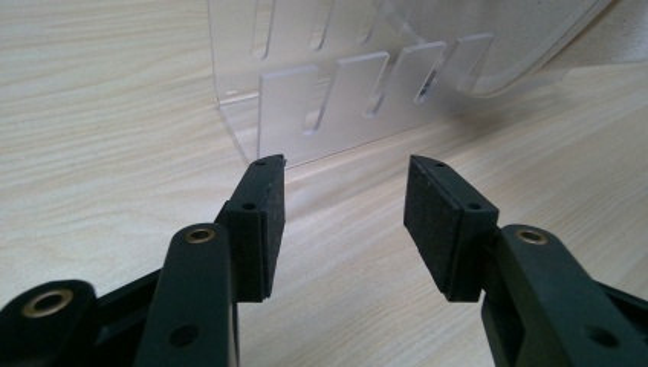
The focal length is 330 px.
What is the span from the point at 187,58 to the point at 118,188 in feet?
0.364

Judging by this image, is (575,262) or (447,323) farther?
(447,323)

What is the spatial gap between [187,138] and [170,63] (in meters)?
0.070

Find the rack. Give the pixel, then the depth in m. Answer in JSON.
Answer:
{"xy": [344, 92], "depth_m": 0.160}

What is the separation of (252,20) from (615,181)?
0.270 m

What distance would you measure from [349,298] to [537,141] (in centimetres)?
19.6

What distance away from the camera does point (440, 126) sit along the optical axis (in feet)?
0.777

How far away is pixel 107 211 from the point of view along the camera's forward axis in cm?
15.5

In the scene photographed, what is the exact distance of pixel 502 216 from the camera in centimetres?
19.8

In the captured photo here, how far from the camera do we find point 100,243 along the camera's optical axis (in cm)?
14.6

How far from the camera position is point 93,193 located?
0.159 m

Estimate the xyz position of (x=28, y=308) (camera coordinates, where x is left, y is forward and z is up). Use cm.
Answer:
(4.9, 5.5, -2.1)

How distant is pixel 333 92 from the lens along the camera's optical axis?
15.6cm

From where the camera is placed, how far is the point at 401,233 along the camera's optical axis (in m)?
0.179

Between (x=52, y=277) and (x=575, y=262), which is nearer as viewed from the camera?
(x=575, y=262)

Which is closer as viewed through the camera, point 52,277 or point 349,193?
point 52,277

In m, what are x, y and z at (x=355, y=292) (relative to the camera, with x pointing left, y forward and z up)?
(-0.015, 0.155, -0.051)

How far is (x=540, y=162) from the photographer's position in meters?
0.234
